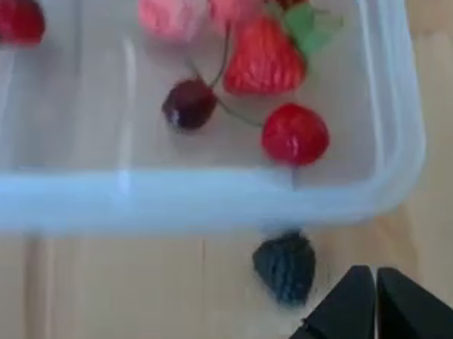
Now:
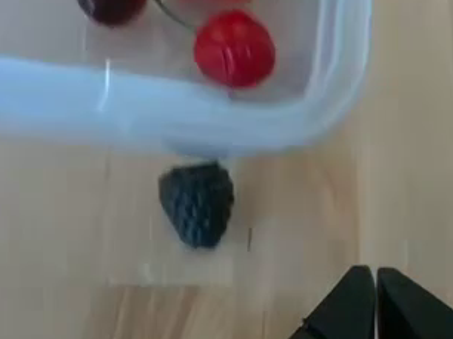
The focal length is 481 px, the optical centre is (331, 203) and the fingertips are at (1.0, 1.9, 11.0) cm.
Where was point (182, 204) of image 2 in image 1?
[278, 270]
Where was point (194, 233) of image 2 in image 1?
[289, 294]
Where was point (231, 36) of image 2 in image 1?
[290, 125]
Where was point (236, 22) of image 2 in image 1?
[292, 114]
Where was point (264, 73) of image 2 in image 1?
[323, 152]
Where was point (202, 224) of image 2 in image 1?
[295, 285]
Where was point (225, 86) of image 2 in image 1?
[292, 168]
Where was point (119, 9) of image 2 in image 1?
[194, 119]
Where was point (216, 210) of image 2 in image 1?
[305, 272]
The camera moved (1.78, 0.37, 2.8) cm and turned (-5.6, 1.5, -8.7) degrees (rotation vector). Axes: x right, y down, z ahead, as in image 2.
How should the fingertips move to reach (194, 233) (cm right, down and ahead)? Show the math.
In image 1: (289, 294)
Lens distortion: small
With the camera's turn undone = (289, 294) rotated by (5.6, -1.5, 8.7) degrees = (267, 238)
Disparity in x = 267 - 194 = 73 px
Pixels from centre = 267 - 331 = -64 px
Depth = (focal length * move right - pixels from centre * move ahead) / disparity = (481 * 1.78 - (-64) * 2.8) / 73 = (856.18 - (-179.2)) / 73 = 1035.38 / 73 = 14.2 cm
Right of the camera = (x - centre x) * depth / focal length = (194 - 331) * 14.2 / 481 = -4.0 cm
Down from the camera = (y - centre y) * depth / focal length = (233 - 203) * 14.2 / 481 = 0.9 cm
Offset = (right, down, depth) - fingertips = (-4.0, 0.9, 14.2) - (1.0, 1.9, 11.0) = (-5.0, -1.0, 3.2) cm
If I closed now, would that point be between the fingertips? no
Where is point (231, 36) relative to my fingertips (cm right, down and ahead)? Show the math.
In image 1: (290, 125)
Lens distortion: small
With the camera's turn undone = (290, 125) rotated by (5.6, -1.5, 8.7) degrees = (292, 69)
Disparity in x = 292 - 231 = 61 px
Pixels from centre = 292 - 331 = -39 px
Depth = (focal length * move right - pixels from centre * move ahead) / disparity = (481 * 1.78 - (-39) * 2.8) / 61 = (856.18 - (-109.2)) / 61 = 965.38 / 61 = 15.8 cm
Right of the camera = (x - centre x) * depth / focal length = (231 - 331) * 15.8 / 481 = -3.3 cm
Down from the camera = (y - centre y) * depth / focal length = (36 - 203) * 15.8 / 481 = -5.5 cm
Offset = (right, down, depth) - fingertips = (-3.3, -5.5, 15.8) - (1.0, 1.9, 11.0) = (-4.3, -7.4, 4.8) cm
If I closed now, would that point be between the fingertips? no
